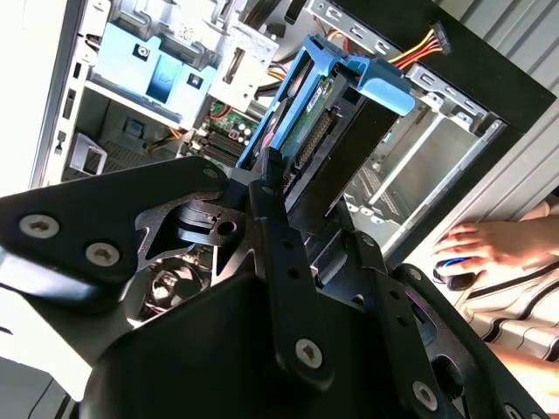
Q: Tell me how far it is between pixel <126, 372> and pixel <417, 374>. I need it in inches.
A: 2.3 inches
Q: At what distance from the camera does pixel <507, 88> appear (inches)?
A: 10.8 inches
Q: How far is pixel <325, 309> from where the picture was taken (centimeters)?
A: 8.7 centimeters
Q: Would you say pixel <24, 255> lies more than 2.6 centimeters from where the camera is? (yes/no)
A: Yes
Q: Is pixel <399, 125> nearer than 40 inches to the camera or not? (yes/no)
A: Yes
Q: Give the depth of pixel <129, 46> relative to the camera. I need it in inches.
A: 9.8 inches
